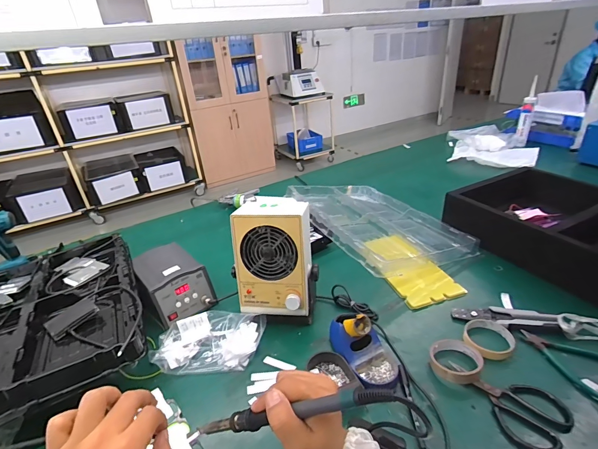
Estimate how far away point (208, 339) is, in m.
0.639
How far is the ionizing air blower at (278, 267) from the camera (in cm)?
69.0
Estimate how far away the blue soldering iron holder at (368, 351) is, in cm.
60.5
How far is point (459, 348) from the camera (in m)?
0.583
